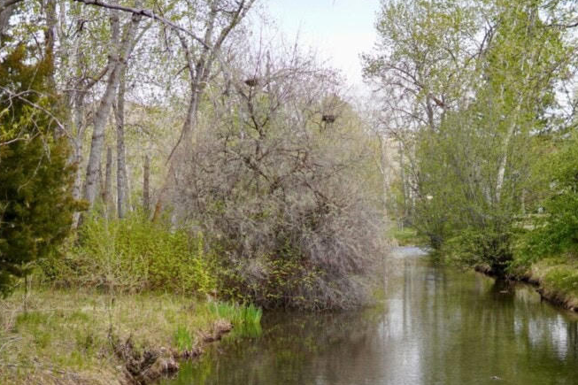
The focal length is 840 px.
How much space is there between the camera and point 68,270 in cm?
1867

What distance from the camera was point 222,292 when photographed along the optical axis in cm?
2103

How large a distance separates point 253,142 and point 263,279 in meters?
3.50

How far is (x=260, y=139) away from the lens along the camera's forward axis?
21.3 m

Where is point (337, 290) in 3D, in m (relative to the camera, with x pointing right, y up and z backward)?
(1.29, -2.59, -22.01)

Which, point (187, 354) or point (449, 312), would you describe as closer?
point (187, 354)

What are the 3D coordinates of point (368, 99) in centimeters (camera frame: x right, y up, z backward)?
(528, 615, -5532)

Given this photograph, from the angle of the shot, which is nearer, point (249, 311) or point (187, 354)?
point (187, 354)

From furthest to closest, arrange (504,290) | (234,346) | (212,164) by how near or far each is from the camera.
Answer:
(504,290) → (212,164) → (234,346)

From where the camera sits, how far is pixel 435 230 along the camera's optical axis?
1513 inches

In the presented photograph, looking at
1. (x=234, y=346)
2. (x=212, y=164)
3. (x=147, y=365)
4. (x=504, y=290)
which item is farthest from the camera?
(x=504, y=290)

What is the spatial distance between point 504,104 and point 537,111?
206 cm

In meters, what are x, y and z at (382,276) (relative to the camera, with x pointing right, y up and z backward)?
(2.70, -2.42, -23.93)

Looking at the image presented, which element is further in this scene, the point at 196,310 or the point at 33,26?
the point at 196,310

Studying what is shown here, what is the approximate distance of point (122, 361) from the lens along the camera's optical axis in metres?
13.2

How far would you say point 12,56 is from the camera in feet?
41.6

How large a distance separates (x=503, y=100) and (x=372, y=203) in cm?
554

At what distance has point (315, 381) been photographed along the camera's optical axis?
547 inches

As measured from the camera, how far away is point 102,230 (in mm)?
19107

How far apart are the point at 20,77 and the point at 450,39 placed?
3224cm

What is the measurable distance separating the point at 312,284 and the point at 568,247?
687 centimetres

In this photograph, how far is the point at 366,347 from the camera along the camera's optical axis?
56.0 ft

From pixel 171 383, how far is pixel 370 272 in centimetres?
1001
